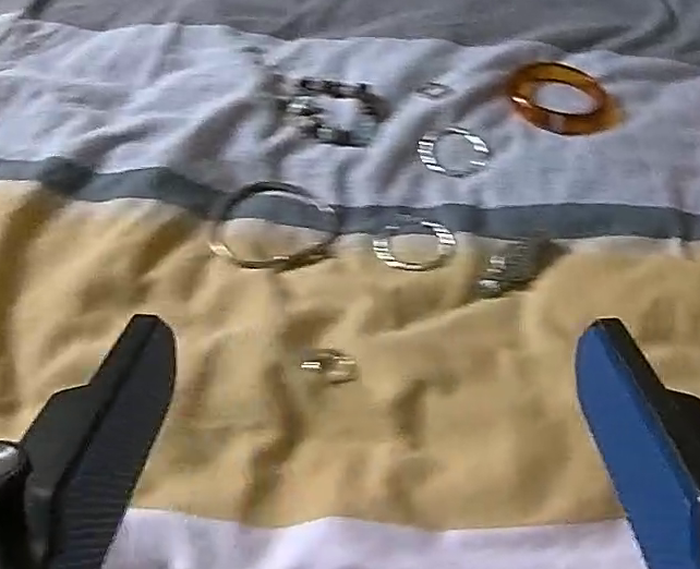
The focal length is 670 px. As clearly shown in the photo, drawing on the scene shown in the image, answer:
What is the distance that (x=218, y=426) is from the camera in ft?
0.98

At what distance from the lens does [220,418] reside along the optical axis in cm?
30.2

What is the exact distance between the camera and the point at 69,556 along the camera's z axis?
74mm

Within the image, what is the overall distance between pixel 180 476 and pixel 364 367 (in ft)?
0.33

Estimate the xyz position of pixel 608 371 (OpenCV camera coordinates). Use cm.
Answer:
(4.2, 1.6, 10.6)

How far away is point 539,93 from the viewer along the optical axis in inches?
18.28

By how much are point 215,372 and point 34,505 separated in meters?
0.24

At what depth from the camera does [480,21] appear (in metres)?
0.52

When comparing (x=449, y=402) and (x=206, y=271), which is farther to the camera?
(x=206, y=271)

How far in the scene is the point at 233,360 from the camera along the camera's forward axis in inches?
12.48

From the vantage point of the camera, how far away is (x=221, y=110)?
0.43m

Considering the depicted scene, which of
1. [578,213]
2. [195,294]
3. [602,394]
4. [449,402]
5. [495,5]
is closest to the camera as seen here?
[602,394]

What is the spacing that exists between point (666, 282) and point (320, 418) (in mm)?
201

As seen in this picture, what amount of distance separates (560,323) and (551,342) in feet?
0.06

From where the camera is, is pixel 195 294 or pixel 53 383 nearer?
pixel 53 383

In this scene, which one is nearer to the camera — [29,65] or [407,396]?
[407,396]

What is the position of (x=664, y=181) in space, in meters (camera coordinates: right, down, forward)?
(0.206, -0.061, 0.403)

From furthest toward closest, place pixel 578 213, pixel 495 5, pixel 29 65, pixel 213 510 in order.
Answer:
pixel 495 5
pixel 29 65
pixel 578 213
pixel 213 510

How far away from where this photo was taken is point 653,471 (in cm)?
8.5

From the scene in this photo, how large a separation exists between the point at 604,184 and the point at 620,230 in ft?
0.13

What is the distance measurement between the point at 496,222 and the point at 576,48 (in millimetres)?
217

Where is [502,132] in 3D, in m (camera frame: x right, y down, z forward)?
(0.102, -0.100, 0.435)

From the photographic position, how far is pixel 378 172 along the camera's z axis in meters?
0.41
